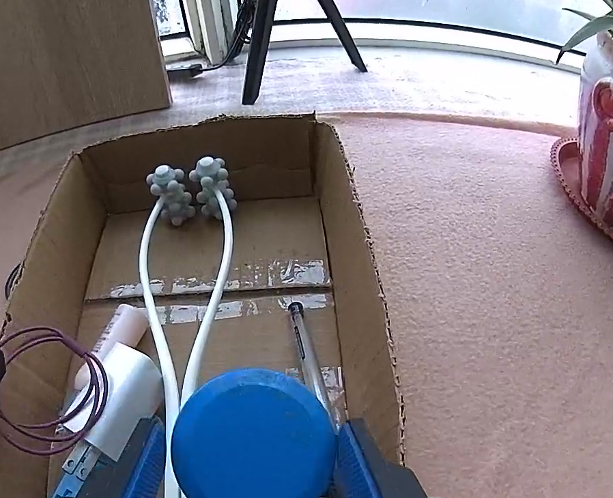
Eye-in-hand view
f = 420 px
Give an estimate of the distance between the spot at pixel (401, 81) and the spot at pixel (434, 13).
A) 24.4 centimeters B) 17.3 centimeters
B)
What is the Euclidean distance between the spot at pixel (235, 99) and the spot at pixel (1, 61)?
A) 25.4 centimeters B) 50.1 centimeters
A)
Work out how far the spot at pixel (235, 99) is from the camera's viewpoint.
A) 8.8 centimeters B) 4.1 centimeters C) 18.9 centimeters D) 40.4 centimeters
D)
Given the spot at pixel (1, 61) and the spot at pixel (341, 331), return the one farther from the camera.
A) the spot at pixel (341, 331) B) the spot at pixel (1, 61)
B)
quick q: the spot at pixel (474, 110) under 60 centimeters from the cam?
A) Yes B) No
A)
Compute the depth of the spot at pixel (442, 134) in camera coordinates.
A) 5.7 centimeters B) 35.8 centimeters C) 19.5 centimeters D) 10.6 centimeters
B)
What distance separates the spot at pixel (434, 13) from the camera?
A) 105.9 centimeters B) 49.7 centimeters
B)
